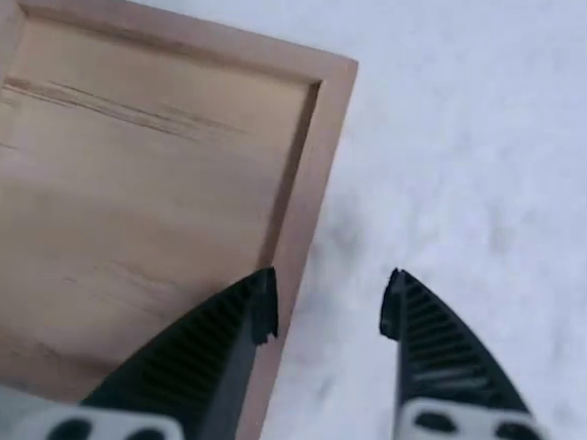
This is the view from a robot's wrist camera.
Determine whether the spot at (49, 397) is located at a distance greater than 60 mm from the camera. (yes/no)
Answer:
yes
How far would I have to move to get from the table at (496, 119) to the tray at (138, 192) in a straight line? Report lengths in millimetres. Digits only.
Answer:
117
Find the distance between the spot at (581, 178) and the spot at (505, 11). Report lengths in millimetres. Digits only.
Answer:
59
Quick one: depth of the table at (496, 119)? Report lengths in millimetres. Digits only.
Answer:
148
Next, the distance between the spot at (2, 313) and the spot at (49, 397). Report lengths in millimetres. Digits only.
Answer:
30
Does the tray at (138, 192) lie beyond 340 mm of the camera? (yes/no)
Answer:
no
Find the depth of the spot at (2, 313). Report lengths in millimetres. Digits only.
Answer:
147
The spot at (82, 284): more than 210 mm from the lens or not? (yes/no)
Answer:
no
